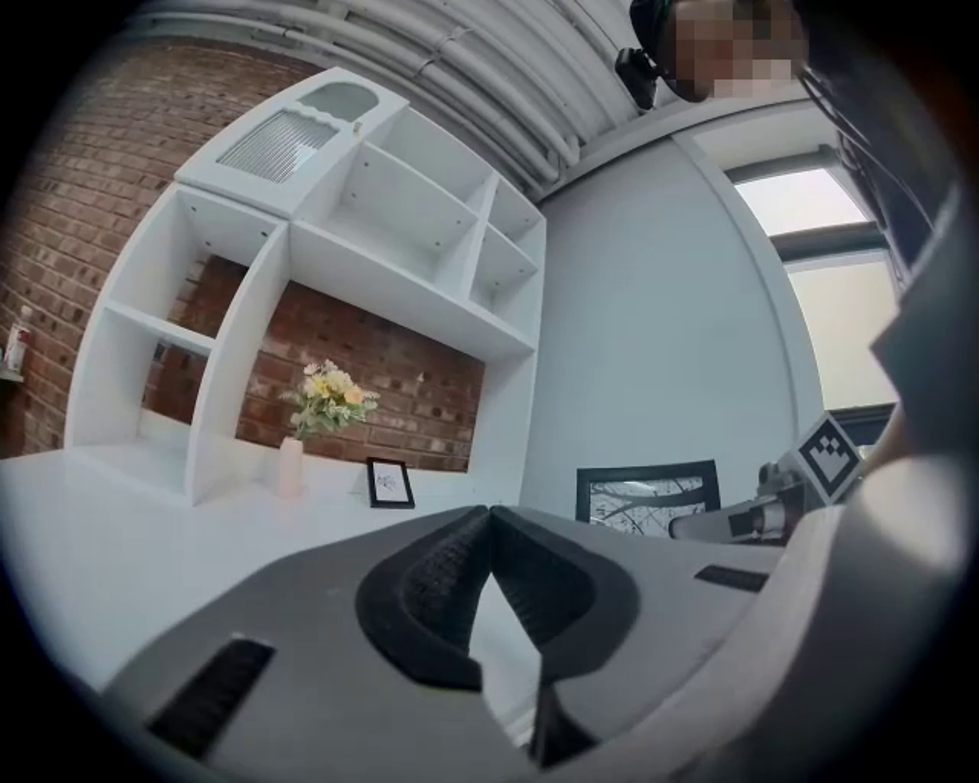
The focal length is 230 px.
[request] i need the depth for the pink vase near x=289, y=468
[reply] From where the picture was taken, the pink vase near x=289, y=468 is about 36.1 centimeters away.
